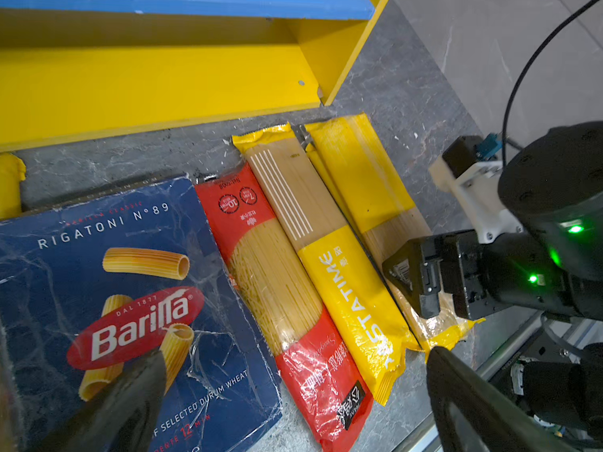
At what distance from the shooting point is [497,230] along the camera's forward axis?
0.773 ft

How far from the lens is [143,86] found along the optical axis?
1.018 feet

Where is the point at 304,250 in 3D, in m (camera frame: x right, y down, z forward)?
(0.003, 0.024, 0.292)

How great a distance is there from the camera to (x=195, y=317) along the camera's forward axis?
205 mm

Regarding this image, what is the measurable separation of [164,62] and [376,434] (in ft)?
1.541

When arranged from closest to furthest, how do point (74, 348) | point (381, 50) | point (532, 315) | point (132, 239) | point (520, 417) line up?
point (520, 417) → point (74, 348) → point (132, 239) → point (532, 315) → point (381, 50)

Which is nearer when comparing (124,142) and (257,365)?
(257,365)

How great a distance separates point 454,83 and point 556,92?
18.0 centimetres

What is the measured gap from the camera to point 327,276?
0.945 feet

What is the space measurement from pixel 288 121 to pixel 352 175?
4.96 inches

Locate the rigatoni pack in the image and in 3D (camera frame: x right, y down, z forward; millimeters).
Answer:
[100,277], at (-147, 35, 193)

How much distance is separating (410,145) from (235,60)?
308 mm

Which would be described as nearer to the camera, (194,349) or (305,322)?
(194,349)

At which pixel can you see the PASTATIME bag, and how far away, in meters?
[345, 285], 0.291 meters

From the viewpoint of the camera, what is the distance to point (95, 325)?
18.3 centimetres

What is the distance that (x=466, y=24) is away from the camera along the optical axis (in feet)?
1.898

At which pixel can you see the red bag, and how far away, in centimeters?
(280,285), 26.8 centimeters

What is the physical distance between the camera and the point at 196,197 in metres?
0.232

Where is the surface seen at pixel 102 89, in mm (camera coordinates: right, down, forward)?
(-224, -144, 292)

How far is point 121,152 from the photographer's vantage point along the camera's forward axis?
0.945ft
